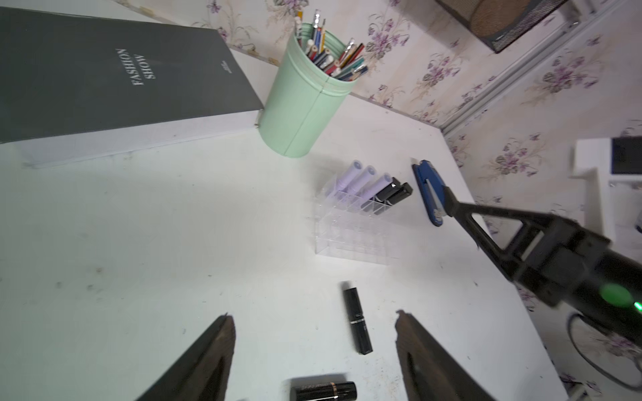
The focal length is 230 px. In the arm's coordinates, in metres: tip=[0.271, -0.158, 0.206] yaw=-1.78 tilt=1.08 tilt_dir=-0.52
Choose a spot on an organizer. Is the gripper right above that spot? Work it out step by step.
Organizer: at (350, 243)
Spot straight below the gripper: (225, 333)
Error right in the picture ≈ 0.176 m
Error up in the picture ≈ 0.123 m
Picture right, in the arm's axes = (cos(yaw), sin(yaw)) = (cos(-1.78), sin(-1.78)) = (-0.208, -0.978)
Picture up, in the arm's axes = (-sin(yaw), cos(yaw)) = (0.978, -0.208)
Move = error right × picture right + error up × picture up = 0.176 × (-0.208, -0.978) + 0.123 × (0.978, -0.208) = (0.084, -0.198) m
Target = tip + move = (0.271, -0.158) + (0.084, -0.198) = (0.355, -0.356) m
Distance to move = √(0.084² + (-0.198)²) = 0.215 m
Lined up (within 0.02 m)? 0.215 ≥ 0.02, so no
